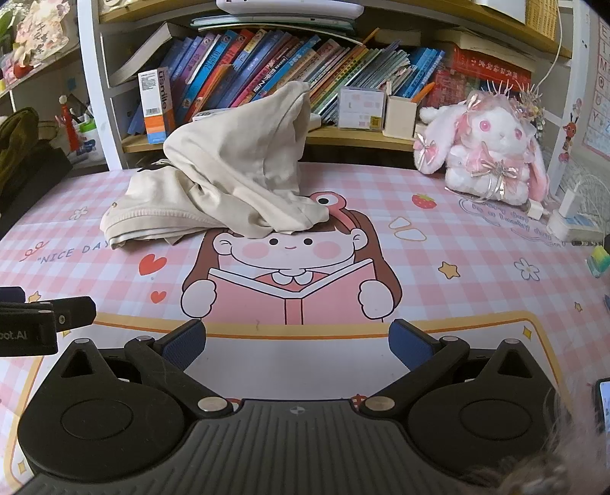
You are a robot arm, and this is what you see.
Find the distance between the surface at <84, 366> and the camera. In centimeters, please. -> 6.6 centimeters
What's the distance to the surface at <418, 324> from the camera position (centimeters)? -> 22.0 centimeters
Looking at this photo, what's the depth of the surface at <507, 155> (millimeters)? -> 325 millimeters
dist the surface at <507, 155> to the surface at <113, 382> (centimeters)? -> 49.1 centimeters
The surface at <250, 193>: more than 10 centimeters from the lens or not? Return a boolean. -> True
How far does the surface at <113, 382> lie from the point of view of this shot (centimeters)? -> 5.5 centimeters
